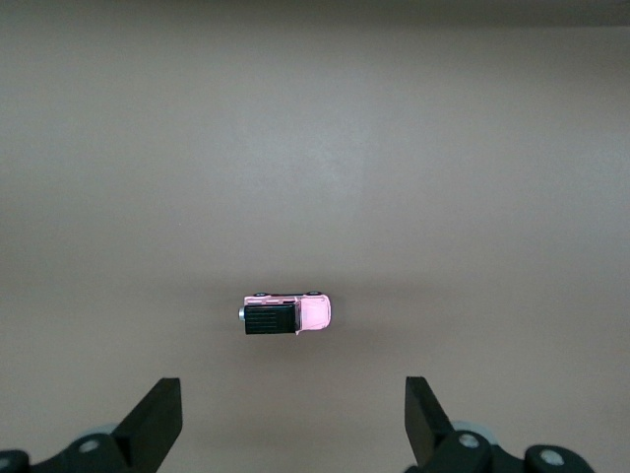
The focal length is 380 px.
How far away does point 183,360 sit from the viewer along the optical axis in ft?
1.939

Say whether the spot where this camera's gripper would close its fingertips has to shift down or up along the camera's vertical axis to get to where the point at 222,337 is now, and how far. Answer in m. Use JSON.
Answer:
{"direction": "down", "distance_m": 0.087}

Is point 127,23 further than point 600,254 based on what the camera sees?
No

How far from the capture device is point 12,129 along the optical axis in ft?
1.841

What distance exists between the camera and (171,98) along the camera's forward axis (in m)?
0.562

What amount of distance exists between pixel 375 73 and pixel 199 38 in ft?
0.868

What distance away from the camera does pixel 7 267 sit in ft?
1.889

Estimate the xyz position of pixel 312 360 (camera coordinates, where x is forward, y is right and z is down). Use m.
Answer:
(0.595, -0.009, 0.186)

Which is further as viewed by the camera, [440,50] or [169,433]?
[440,50]

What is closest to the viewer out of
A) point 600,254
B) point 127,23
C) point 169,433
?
point 169,433

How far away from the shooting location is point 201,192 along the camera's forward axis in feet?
1.879

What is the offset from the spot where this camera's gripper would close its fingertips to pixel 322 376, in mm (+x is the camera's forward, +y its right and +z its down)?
(433, 17, 151)

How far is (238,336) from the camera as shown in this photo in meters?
0.590

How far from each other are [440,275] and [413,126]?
0.753ft

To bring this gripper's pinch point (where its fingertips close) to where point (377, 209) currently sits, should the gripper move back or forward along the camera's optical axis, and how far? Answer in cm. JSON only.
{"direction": "forward", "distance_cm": 41.5}

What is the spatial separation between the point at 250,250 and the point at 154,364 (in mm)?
234

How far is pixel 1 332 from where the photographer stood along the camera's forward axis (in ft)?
1.912

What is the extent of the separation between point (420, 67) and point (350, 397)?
1.693ft

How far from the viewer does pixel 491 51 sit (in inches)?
22.24

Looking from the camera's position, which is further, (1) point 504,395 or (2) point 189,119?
(1) point 504,395

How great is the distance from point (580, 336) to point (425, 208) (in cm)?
32.2

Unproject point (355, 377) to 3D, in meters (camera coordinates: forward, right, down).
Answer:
(0.598, 0.059, 0.215)

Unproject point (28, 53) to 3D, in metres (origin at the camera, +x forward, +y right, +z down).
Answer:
(0.554, -0.424, -0.273)

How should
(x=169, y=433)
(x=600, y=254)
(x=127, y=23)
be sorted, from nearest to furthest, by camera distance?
(x=169, y=433) → (x=127, y=23) → (x=600, y=254)

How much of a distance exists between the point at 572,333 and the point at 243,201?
55.4cm

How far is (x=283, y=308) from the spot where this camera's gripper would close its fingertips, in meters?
0.370

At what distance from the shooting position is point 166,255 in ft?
1.900
